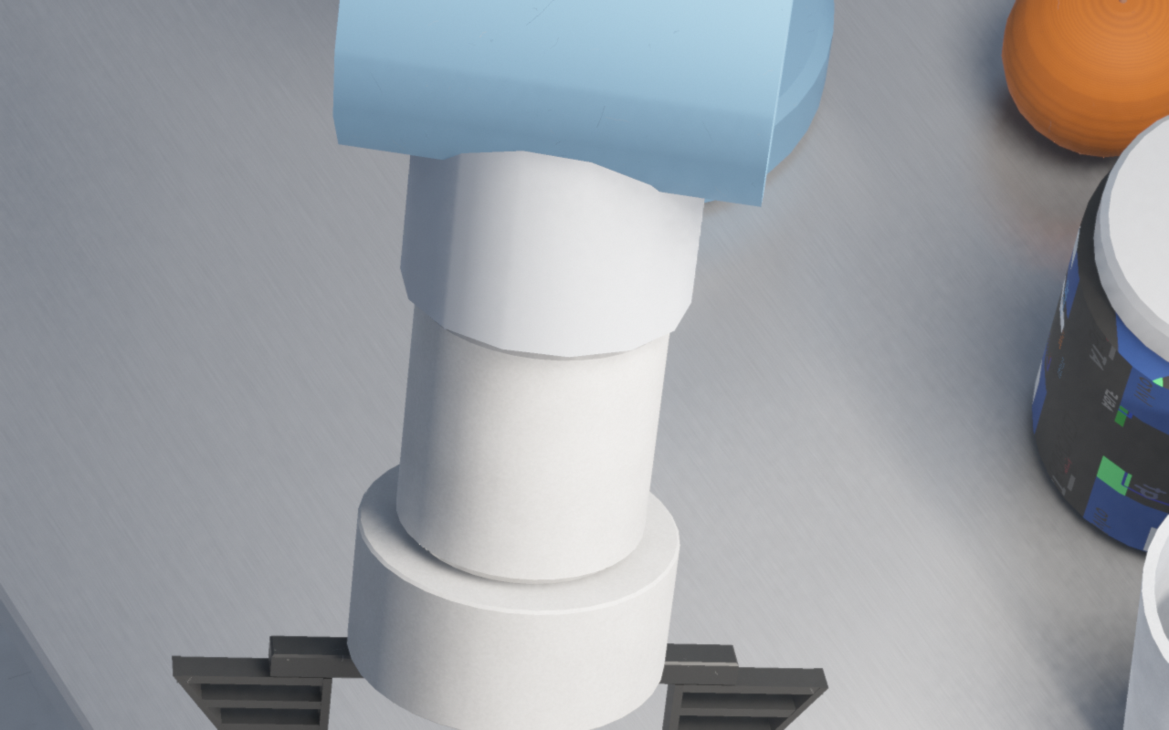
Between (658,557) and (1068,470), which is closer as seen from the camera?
(658,557)

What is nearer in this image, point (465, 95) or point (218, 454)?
point (465, 95)

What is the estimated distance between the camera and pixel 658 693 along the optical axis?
111.2 cm

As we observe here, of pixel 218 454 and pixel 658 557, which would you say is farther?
pixel 218 454

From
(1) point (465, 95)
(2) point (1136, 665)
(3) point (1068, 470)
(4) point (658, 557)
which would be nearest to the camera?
(1) point (465, 95)

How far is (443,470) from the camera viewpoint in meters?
0.855

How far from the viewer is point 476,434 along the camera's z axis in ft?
2.777

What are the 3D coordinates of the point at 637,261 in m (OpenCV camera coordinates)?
(0.011, -0.021, 0.825)

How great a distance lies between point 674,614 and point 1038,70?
0.188 metres

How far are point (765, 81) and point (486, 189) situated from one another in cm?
6.5

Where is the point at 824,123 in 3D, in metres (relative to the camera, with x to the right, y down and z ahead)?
(0.070, -0.071, 1.197)

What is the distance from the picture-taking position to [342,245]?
1.173m

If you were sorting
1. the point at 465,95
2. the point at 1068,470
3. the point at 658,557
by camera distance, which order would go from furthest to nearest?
1. the point at 1068,470
2. the point at 658,557
3. the point at 465,95

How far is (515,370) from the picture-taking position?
2.744 ft

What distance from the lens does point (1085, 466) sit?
3.649ft

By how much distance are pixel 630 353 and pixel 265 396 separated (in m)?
0.324

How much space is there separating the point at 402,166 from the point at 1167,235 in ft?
0.808

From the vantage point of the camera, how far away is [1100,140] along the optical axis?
1164 millimetres

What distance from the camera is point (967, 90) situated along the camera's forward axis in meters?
1.203

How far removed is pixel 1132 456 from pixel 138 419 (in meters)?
0.277

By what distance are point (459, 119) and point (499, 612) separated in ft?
0.372

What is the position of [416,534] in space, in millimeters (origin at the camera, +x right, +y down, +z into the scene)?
(-36, 36, 868)

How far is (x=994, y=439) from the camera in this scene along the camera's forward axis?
115.1 centimetres
